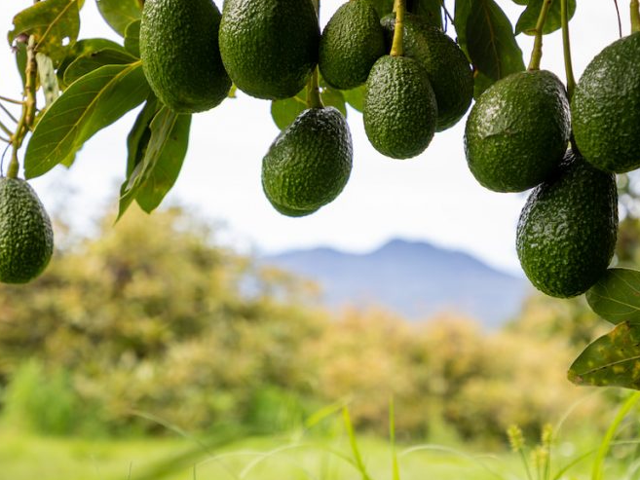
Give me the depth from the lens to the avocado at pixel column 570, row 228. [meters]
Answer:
Close to 0.727 m.
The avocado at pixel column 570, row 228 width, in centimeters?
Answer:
It measures about 6.8 cm.
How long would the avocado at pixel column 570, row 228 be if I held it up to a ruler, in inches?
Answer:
3.8 in, roughly.
